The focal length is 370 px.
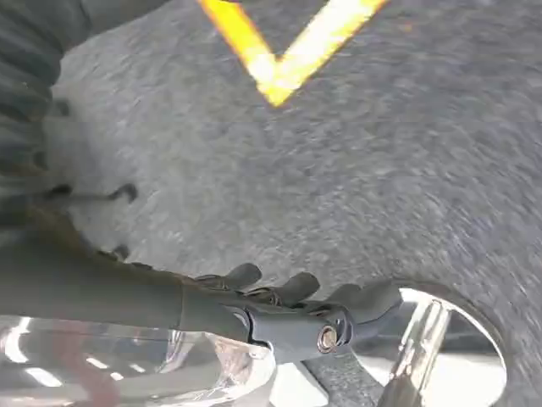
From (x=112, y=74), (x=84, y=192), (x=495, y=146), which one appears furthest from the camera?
(x=84, y=192)

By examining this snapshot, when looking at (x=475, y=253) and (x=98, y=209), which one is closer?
(x=475, y=253)

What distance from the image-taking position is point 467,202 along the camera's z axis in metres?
0.626

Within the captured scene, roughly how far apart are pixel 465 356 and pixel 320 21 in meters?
0.717

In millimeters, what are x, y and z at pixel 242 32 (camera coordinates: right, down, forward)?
(-53, -322, 694)

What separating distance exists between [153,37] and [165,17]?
0.198 feet

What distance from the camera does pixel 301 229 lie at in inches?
33.28

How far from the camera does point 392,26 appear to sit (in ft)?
1.853

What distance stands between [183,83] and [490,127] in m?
0.620

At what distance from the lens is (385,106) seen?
0.626 meters

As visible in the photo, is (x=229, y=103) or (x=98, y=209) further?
(x=98, y=209)

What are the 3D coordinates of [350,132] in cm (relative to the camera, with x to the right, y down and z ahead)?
(14.9, -13.2, 68.0)

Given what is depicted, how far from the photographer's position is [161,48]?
2.661 feet

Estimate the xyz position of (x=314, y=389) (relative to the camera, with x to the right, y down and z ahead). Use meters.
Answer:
(0.129, 0.548, 1.064)

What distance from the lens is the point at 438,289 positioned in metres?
0.731

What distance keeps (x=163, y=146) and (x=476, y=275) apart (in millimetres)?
768

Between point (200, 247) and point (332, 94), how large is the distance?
0.597m

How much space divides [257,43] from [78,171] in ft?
2.570

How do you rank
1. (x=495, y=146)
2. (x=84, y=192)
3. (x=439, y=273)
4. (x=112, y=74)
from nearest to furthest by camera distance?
(x=495, y=146) < (x=439, y=273) < (x=112, y=74) < (x=84, y=192)

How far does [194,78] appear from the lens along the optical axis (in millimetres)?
803

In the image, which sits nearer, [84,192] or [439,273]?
[439,273]

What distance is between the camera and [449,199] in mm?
641

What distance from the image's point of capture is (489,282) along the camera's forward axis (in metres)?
0.666
